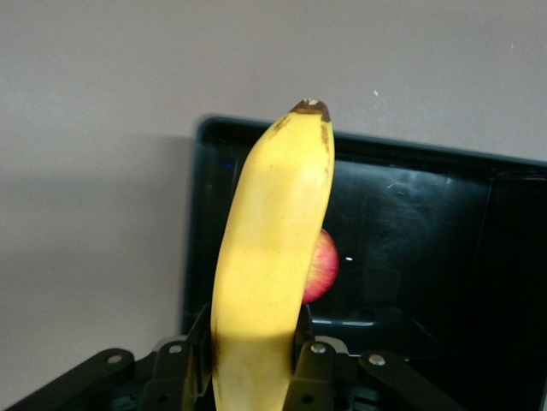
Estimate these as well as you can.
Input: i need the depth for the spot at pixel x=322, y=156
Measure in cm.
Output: Depth: 11.9 centimetres.
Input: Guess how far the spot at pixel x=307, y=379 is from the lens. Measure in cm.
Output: Around 9.3 centimetres.
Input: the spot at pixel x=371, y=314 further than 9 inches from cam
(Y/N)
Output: Y.
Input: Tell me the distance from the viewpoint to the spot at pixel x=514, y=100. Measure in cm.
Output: Estimated at 34.8 centimetres.
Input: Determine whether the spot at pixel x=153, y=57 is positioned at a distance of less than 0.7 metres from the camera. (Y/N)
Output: Y.
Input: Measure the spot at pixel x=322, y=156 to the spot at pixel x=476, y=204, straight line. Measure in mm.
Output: Approximately 316 millimetres.
